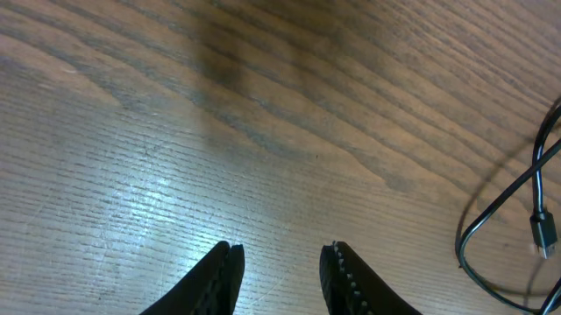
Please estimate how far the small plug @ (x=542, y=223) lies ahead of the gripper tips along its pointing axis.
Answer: Still 107 millimetres.
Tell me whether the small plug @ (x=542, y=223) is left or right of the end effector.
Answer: Right, judging by the image.
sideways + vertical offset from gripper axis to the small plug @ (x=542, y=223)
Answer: Move the gripper 206 millimetres right and 72 millimetres down.
